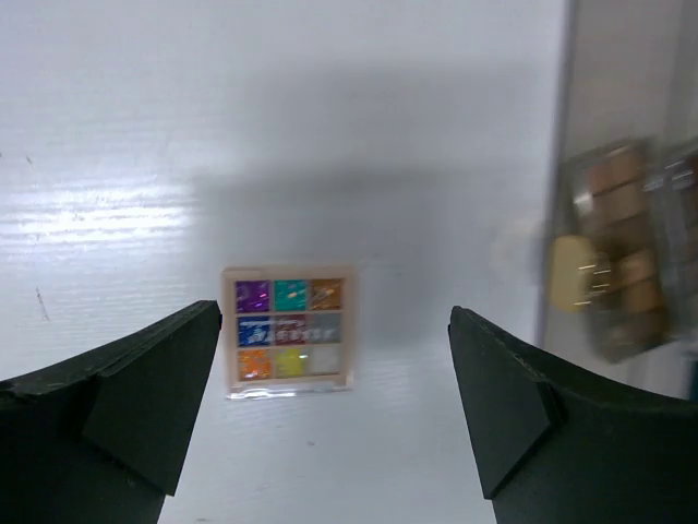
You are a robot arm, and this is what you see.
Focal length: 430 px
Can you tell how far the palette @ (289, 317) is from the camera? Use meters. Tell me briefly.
About 0.232 m.
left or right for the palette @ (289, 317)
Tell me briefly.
Left!
